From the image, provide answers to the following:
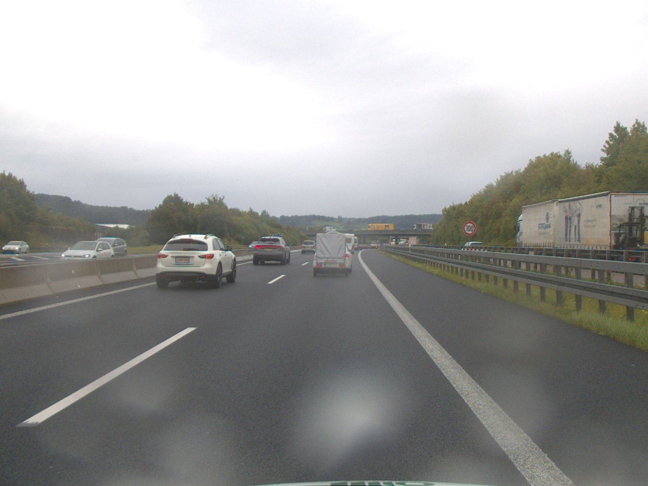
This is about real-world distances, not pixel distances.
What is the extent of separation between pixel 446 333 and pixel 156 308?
6.68m

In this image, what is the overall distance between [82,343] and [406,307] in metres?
7.58

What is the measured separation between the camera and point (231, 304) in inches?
604

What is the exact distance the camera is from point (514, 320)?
12593 millimetres

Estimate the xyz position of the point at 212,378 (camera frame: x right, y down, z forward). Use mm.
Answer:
(-1241, 1432, 7326)

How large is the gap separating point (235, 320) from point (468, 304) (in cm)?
633

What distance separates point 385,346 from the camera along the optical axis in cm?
950

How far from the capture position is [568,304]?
52.2 feet

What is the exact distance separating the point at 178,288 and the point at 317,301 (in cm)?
534

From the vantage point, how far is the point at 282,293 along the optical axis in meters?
18.9

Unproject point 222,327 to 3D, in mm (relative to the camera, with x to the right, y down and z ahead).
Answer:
(-1771, 1408, 11474)

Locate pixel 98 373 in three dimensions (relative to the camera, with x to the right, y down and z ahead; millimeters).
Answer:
(-2549, 1405, 7507)

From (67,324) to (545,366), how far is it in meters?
8.26

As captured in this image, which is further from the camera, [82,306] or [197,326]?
[82,306]

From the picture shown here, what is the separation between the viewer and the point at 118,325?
11.6 meters

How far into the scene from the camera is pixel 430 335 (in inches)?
421

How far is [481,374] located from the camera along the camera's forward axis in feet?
24.8

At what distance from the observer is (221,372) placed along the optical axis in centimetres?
760

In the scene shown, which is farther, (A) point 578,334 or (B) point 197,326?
(B) point 197,326

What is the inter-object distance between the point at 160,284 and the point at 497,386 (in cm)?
1460

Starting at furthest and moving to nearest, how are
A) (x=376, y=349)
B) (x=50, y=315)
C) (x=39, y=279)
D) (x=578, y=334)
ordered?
(x=39, y=279) → (x=50, y=315) → (x=578, y=334) → (x=376, y=349)

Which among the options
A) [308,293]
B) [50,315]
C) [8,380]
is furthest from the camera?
[308,293]
